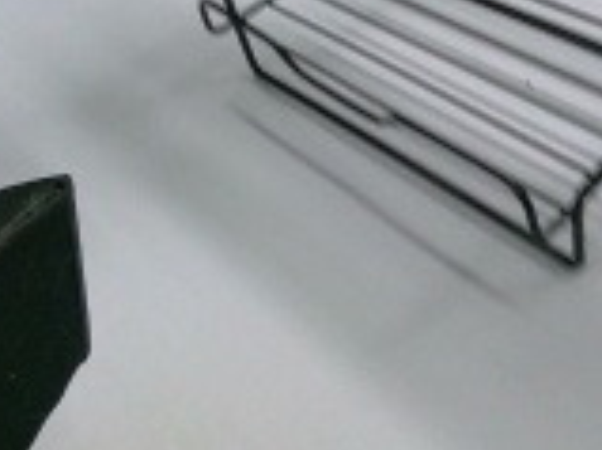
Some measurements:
1. Let me know the depth of the rack at 490,77. (Unit: centimetres) Leave out the unit.
36.8
2. Range to the spot at 316,149, in centimetres? Leave out the unit.
36.7
3. How far is the spot at 365,9 from me, looking through this camera, in centimetres? Leave out the unit.
42.7
4. I'd like the distance from the camera to the spot at 202,315. (Unit: centimetres) Leave out the unit.
32.3
5. I need to know which is nearer the camera, the spot at 70,259 or the spot at 376,88.
spot at 70,259
6. Give the depth of the spot at 342,100 relative to the camera. (Unit: centimetres) Leave out the unit.
38.3
7. Please report the distance between the lens and the spot at 505,100. (Unit: centimetres) Leave out the unit.
35.6
